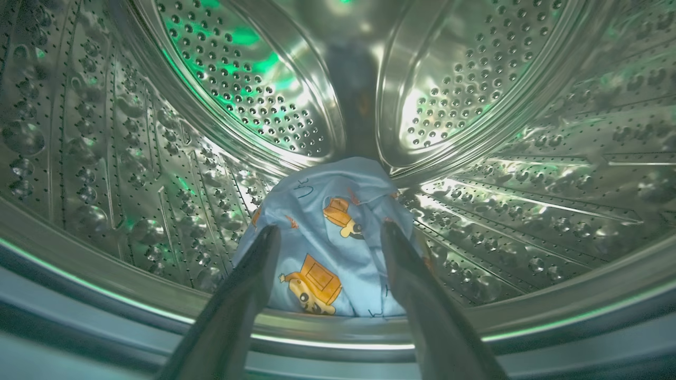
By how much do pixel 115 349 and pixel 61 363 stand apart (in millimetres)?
24

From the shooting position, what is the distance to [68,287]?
13.3cm

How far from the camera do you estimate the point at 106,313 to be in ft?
0.461

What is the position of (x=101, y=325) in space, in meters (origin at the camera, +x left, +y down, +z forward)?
(0.129, 0.078, 0.137)

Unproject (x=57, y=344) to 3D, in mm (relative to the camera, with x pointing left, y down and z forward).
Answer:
(137, 79, 119)

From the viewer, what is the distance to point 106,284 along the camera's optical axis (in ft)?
0.473

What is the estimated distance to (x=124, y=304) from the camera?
0.147 metres

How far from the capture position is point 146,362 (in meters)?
0.141

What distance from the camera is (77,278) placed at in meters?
0.136

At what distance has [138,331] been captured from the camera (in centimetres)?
14.6

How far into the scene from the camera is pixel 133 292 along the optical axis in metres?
0.150

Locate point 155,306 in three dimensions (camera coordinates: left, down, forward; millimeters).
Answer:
(108, 73, 153)

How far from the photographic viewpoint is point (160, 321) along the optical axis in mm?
153
